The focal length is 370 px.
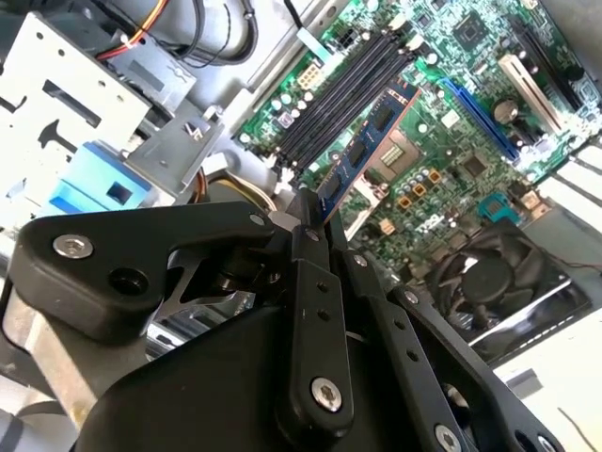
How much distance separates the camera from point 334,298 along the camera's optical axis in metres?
0.09

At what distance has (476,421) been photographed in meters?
0.08

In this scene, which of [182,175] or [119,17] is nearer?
[182,175]

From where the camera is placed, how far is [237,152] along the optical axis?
356mm

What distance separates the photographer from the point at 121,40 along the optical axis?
0.26m

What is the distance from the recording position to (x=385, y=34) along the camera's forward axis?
0.29m

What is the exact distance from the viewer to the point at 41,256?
6.6cm

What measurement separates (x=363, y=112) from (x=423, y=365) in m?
0.28

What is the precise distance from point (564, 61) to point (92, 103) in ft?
1.17

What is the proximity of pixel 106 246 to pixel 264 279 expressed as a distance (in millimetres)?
48

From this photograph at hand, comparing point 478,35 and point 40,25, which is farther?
point 478,35

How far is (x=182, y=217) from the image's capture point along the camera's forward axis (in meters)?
0.10

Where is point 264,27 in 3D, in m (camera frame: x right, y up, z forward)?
(-0.029, 0.164, 0.307)

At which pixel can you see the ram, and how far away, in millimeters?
(362, 155), 135 millimeters

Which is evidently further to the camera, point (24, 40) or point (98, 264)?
point (24, 40)

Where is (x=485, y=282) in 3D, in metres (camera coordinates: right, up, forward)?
(0.150, -0.046, 0.299)

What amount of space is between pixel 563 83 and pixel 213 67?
0.30 meters

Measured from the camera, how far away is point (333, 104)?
0.32m
